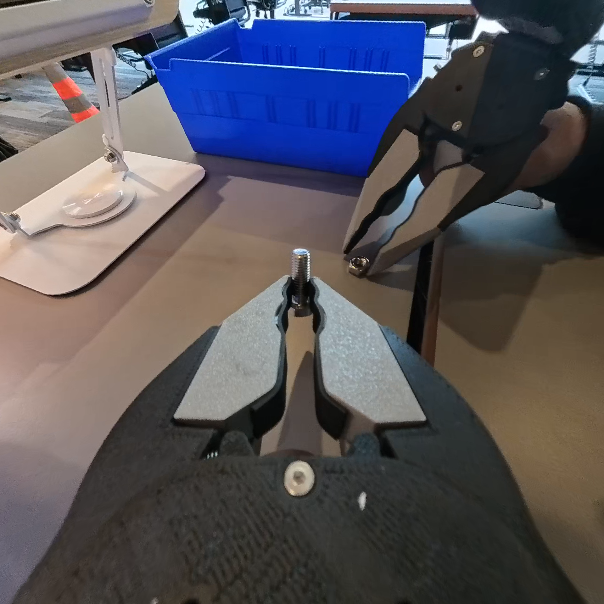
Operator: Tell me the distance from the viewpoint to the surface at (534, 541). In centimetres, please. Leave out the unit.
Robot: 4.5
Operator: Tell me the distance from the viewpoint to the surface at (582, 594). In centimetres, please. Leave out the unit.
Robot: 11.5
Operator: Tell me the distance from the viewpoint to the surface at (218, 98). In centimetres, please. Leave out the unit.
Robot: 28.5
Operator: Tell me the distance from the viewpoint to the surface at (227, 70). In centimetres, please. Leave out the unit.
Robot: 25.8
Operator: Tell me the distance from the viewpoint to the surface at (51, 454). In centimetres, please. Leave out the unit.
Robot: 15.4
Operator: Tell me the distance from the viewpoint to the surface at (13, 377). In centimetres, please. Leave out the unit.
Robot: 18.2
